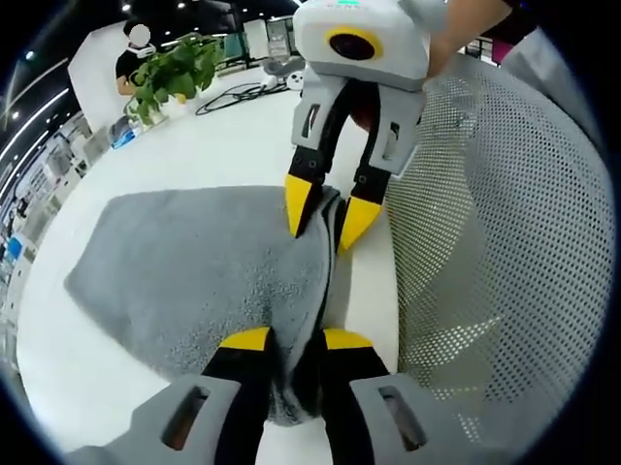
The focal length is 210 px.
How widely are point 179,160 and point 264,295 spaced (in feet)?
1.04

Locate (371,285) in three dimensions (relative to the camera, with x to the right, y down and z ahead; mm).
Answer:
(49, 36, 141)

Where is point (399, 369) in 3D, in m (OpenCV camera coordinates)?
(0.064, 0.090, 0.106)

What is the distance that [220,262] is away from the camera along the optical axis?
0.468ft

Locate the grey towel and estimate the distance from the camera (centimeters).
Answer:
(209, 271), 13.7 centimeters

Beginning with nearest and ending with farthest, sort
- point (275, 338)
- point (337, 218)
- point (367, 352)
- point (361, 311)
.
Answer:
point (367, 352) < point (275, 338) < point (361, 311) < point (337, 218)

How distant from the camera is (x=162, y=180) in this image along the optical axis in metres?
0.27

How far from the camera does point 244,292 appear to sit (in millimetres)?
128

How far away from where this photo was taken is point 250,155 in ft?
0.87

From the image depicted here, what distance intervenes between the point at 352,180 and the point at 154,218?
0.703 ft

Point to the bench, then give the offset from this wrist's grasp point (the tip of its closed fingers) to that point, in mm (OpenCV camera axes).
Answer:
(193,156), offset (-186, -186, 173)

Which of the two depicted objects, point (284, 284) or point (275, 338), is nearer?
point (275, 338)

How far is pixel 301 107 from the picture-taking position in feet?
0.42

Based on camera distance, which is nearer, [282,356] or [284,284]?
[282,356]

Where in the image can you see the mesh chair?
[504,242]

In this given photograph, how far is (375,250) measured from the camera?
158 millimetres

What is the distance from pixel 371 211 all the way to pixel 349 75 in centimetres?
9.6

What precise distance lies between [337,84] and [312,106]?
24 mm

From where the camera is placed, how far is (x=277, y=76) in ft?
1.81

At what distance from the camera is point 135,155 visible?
401 millimetres
